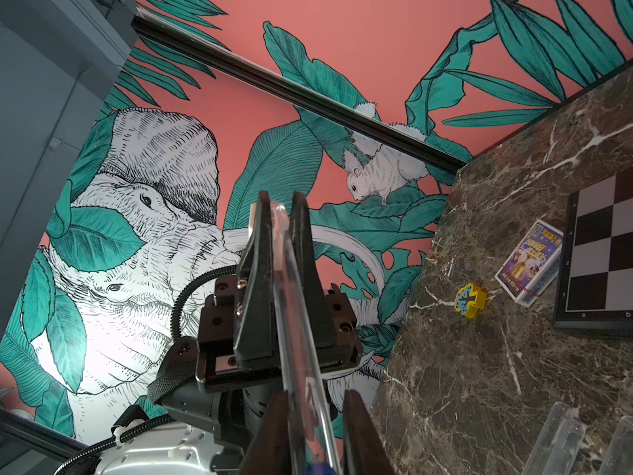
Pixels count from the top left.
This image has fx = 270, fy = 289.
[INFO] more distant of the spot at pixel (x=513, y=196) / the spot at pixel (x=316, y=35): the spot at pixel (x=316, y=35)
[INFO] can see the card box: yes
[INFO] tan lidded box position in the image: not visible
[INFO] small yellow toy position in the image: (x=470, y=301)
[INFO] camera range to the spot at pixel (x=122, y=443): 29.4 centimeters
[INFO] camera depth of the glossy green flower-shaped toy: not in view
